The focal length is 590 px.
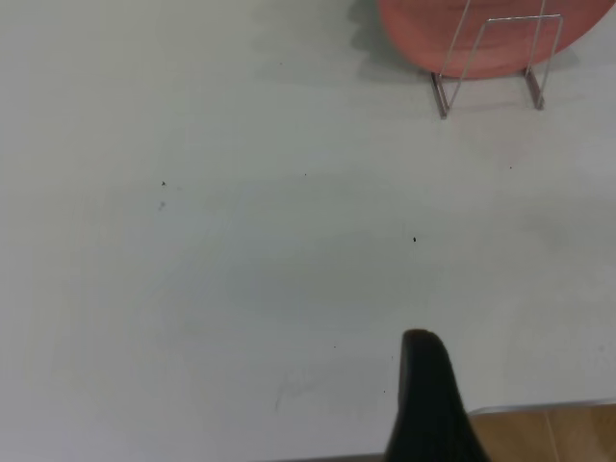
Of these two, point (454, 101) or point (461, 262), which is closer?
point (461, 262)

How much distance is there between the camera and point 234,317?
0.448 metres

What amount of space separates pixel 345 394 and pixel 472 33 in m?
0.317

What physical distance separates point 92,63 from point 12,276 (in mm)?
222

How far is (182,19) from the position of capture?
588 mm

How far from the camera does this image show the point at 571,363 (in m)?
0.424

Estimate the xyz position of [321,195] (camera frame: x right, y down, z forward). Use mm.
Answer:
(6, -36, 495)

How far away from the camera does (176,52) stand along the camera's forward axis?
1.869 ft

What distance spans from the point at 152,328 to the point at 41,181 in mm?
173

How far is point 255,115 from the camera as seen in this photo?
0.534 m

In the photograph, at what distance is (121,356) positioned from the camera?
0.437m

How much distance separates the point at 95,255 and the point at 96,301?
0.040m

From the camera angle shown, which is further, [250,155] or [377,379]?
[250,155]

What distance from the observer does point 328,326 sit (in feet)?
1.448

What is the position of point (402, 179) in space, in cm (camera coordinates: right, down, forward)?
(7.5, -5.0, 49.9)

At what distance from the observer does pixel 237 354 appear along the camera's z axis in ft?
1.424

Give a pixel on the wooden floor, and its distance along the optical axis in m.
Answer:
[549, 432], 0.406 m

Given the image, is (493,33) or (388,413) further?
(493,33)
